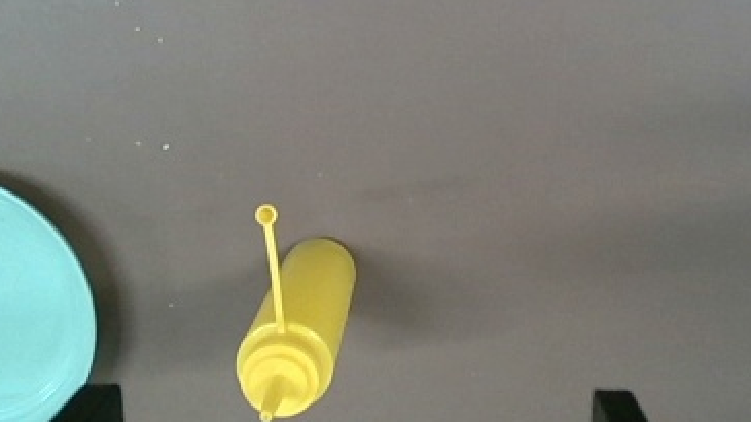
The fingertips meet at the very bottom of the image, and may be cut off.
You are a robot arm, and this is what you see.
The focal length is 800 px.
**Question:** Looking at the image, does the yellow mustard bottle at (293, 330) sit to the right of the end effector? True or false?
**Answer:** False

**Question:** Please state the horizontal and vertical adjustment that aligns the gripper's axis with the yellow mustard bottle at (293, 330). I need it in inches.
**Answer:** Left: 1.9 in, down: 2.7 in

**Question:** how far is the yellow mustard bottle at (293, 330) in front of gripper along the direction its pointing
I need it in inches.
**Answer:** 8.5 in

